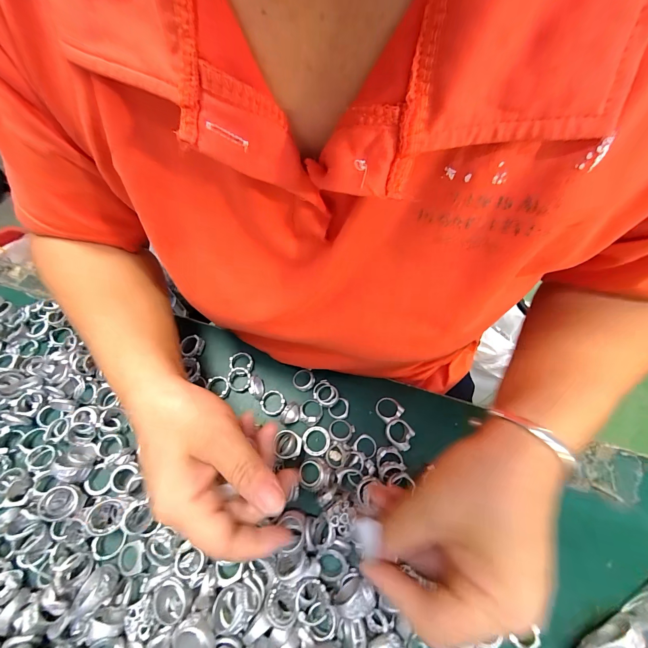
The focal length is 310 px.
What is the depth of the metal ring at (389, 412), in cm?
29.1
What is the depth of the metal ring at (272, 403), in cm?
29.6
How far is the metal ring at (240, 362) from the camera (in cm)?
31.4
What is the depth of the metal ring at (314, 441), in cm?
28.0
